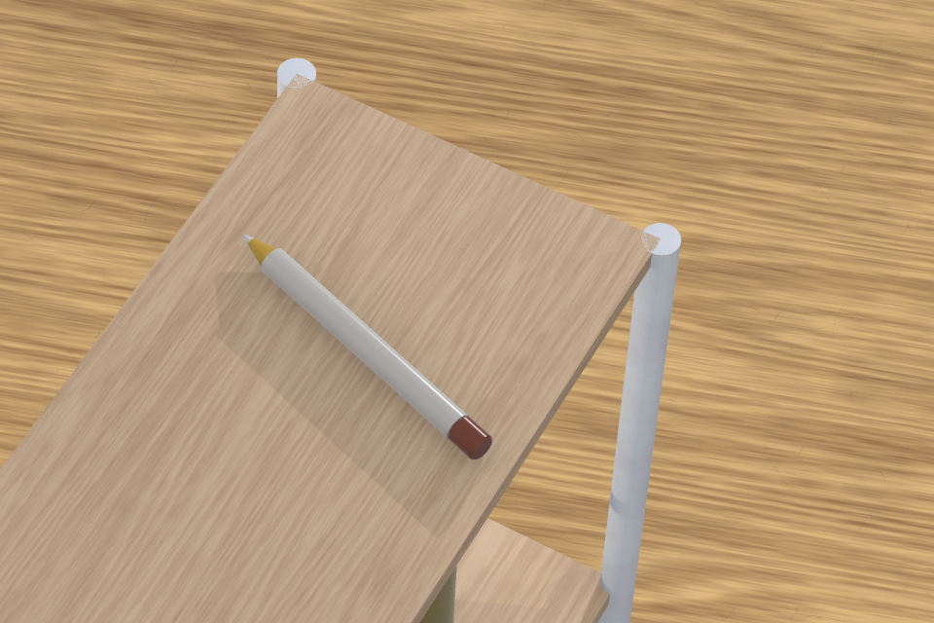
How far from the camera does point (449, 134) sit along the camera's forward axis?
333.9 centimetres

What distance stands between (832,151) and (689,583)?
1.565 ft

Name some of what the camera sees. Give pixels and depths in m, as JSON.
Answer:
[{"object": "marker", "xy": [372, 349], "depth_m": 1.563}]

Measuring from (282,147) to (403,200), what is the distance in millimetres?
60

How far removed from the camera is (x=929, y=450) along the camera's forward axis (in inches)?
124.42

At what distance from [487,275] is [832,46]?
1854 millimetres

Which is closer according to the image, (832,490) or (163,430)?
(163,430)

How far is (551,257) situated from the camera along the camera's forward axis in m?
1.609

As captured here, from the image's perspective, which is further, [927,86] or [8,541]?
[927,86]

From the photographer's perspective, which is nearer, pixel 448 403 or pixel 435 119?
pixel 448 403

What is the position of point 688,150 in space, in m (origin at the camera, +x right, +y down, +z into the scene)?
(0.199, -0.144, 3.338)

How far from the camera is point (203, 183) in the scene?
329.9 centimetres

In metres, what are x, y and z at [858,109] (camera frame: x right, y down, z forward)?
(0.355, -0.183, 3.371)

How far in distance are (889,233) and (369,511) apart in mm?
1814

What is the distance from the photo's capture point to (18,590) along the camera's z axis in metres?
1.505

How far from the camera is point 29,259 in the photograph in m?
3.245

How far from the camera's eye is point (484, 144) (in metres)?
3.334

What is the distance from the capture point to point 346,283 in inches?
62.90
